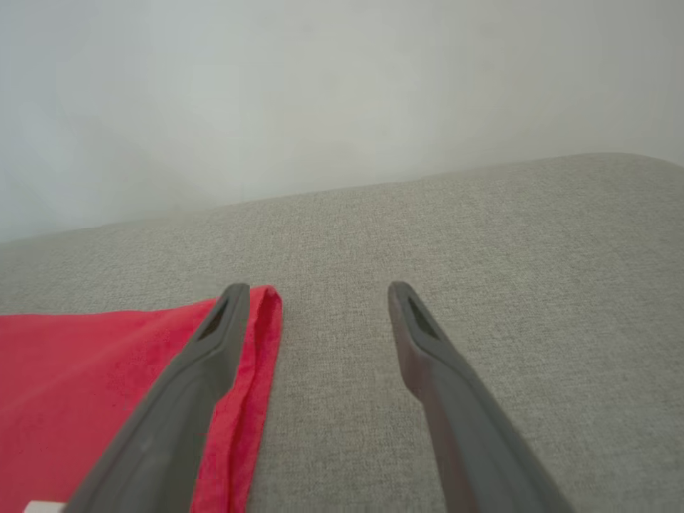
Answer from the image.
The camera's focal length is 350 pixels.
(1) Tell me how far into the scene the spot at (355,491) sits, measured from the camera. Measure in mm.
Solution: 127 millimetres
(2) depth from camera for the spot at (596,353)
Measure in mm.
Solution: 159 millimetres
(3) Which one is closer up, the spot at (340,238) or the spot at (678,103)?
Solution: the spot at (340,238)
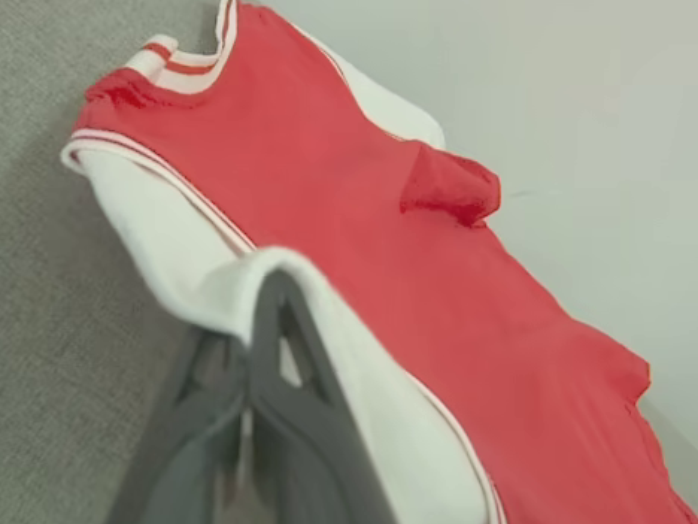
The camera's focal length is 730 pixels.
(4) Tell me how far into the scene the spot at (439,299) sits, measured from the camera. Measure in mm.
Solution: 341 millimetres
(5) depth from camera for the spot at (134,52)
Measure in mm.
Solution: 272 millimetres
(6) Which one is closer up, the spot at (627,55) or the spot at (41,73)?
Solution: the spot at (41,73)
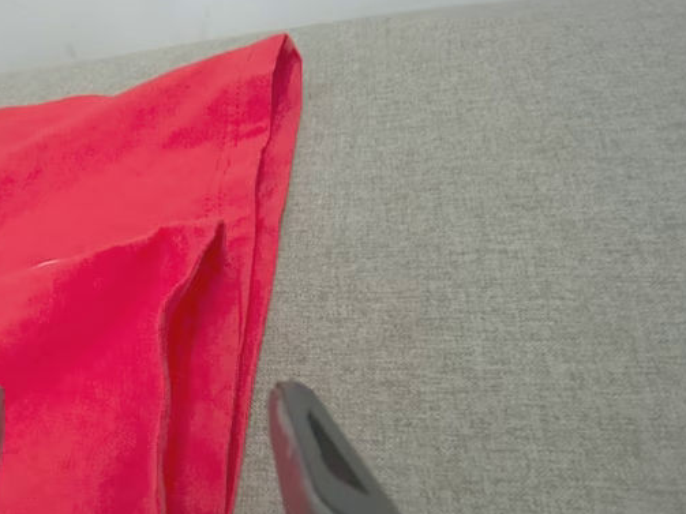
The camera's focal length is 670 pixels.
(7) Tell me how far into the scene the spot at (554,310) sits, measured from the camera. Measure in mm.
Solution: 194 millimetres
(8) depth from camera for the spot at (422,366)
Measure in mm.
Solution: 181 millimetres
(9) Which one is closer up, the spot at (581,464) or the spot at (56,154)?
Solution: the spot at (581,464)
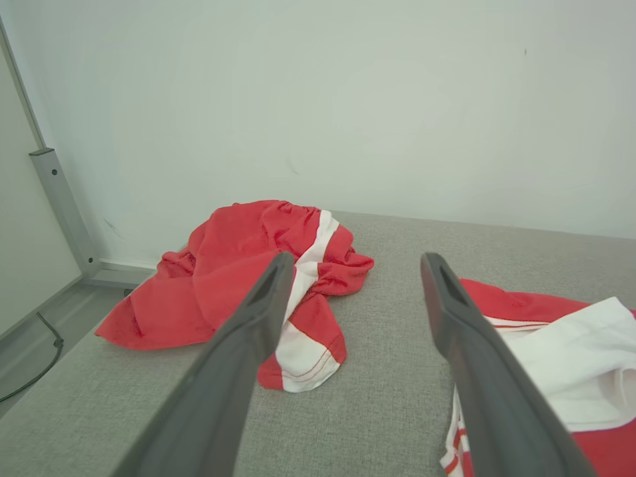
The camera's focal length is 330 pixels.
(10) Tell me how far into the scene the spot at (22,287) sits, measured from the camera. Measure in mm.
Solution: 689 millimetres
(11) depth from camera for the spot at (156,279)
Measure in mm.
Solution: 324 millimetres
(12) Which one is closer up, the spot at (108,45) or the spot at (205,309)?
Solution: the spot at (205,309)
